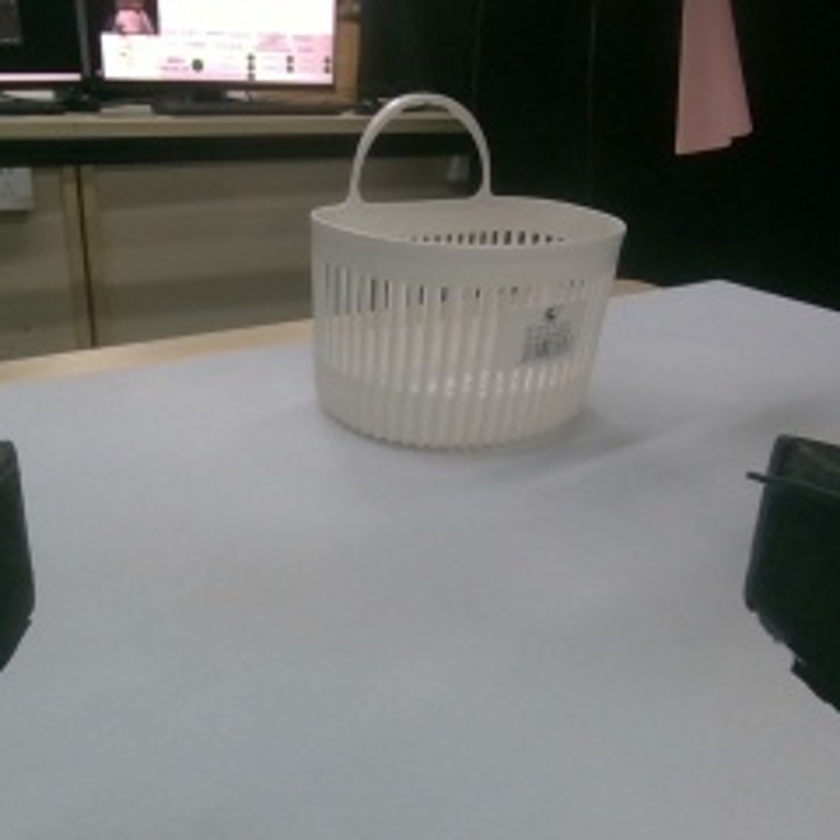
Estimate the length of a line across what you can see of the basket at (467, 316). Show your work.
True size ≈ 14.5 cm
Edge pixels: (312, 243), (604, 316)
Apparent size = √((604 - 312)² + (316 - 243)²) = 301 px
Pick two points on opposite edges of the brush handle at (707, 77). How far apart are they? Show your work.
True size ≈ 2.5 cm
Edge pixels: (680, 77), (743, 77)
Apparent size = 743 - 680 = 63 px
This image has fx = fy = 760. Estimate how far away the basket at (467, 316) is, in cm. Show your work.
Depth = focal length · true size / apparent size = 760 · 14.5 / 301 = 36.6 cm
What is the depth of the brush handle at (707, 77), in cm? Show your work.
Depth = focal length · true size / apparent size = 760 · 2.5 / 63 = 30.2 cm
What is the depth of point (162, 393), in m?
0.422
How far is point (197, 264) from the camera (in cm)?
161.9
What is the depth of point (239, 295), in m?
1.687
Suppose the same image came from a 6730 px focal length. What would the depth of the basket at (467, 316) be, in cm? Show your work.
Depth = focal length · true size / apparent size = 6730 · 14.5 / 301 = 324.2 cm
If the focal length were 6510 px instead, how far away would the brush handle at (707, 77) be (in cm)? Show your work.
Depth = focal length · true size / apparent size = 6510 · 2.5 / 63 = 258.3 cm
